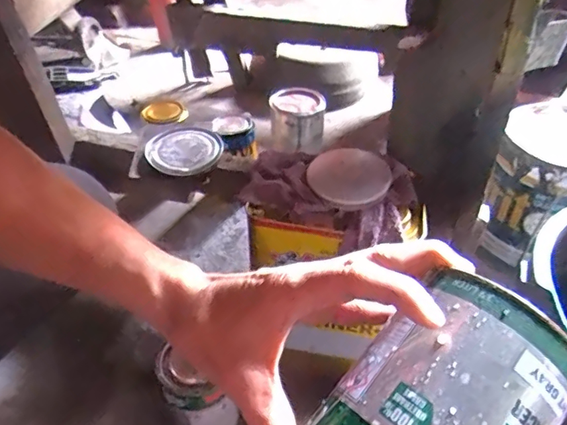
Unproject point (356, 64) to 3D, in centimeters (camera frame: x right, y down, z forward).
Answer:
(15.6, -31.6, 102.6)

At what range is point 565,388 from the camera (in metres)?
0.23

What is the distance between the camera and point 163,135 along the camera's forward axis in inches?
25.19

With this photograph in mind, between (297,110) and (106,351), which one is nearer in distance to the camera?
(106,351)

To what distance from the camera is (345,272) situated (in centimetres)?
24.1

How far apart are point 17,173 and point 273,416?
0.23m

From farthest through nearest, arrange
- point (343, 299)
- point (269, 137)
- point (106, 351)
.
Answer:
point (269, 137), point (106, 351), point (343, 299)

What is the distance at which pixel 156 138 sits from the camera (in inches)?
25.02

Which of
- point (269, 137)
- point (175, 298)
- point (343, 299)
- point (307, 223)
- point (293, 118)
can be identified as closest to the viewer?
point (343, 299)

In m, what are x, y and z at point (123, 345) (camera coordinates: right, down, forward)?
(-0.206, 0.173, 0.639)

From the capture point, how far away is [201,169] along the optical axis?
23.64 inches

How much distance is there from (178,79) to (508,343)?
41.48 inches

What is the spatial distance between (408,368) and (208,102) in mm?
932

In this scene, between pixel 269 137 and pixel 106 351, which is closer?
pixel 106 351

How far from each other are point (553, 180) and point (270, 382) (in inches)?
19.10

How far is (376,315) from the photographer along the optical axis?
316 mm

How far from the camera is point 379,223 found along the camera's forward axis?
42.5 centimetres

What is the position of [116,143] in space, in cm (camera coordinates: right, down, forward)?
(-21.8, -9.1, 65.0)

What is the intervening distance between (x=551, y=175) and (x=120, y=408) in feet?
1.94

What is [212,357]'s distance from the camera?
0.27m

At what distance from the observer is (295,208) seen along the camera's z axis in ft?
1.45

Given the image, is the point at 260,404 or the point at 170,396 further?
the point at 170,396

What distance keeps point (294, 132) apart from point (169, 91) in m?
0.43
